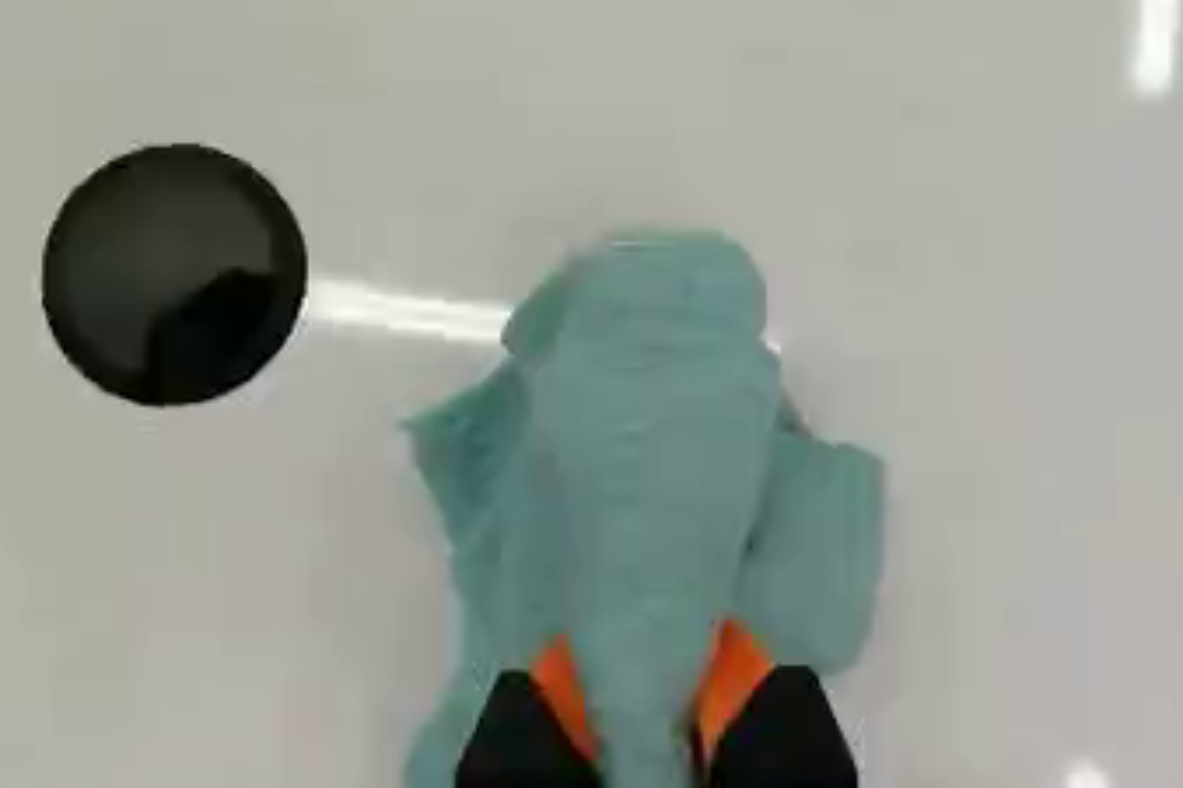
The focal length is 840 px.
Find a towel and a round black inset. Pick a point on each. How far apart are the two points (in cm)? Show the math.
Towel: at (663, 453), depth ≈ 15.0 cm
Round black inset: at (169, 278), depth ≈ 28.0 cm
Offset in the image plane ≈ 17.5 cm
Depth offset = 28.0 - 15.0 = 13.0 cm
Total distance = sqrt(offset in the image plane^2 + depth offset^2) = sqrt(17.5^2 + 13.0^2) = 21.8 cm
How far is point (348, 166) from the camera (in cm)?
28.3
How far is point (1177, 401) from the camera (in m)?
0.28
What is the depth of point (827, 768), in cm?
12.9
